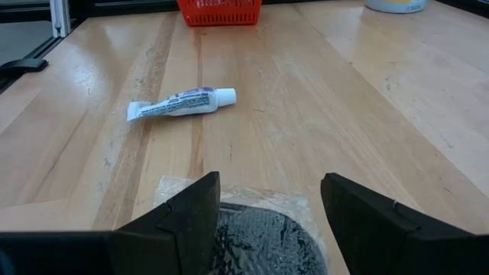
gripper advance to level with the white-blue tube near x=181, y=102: 12.7 centimeters
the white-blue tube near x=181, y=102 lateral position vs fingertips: 6.9 centimeters to the left
